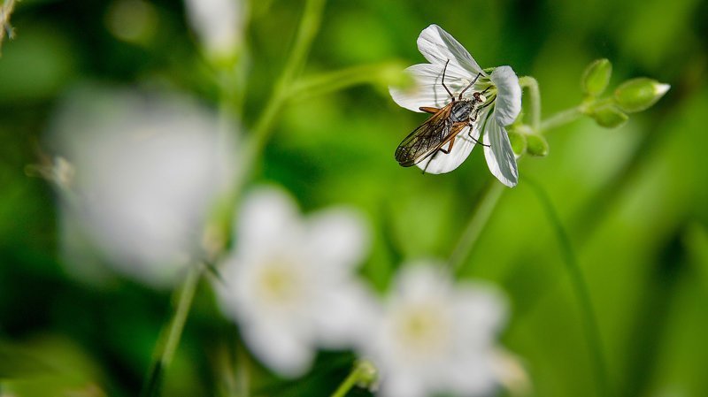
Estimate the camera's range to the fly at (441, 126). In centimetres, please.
~9.7 centimetres
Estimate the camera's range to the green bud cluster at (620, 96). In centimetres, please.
~9.5 centimetres
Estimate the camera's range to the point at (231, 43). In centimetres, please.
~12.6 centimetres
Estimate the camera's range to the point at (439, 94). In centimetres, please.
~9.8 centimetres
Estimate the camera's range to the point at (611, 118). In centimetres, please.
~9.3 centimetres
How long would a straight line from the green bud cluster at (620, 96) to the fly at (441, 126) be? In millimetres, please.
~16 millimetres
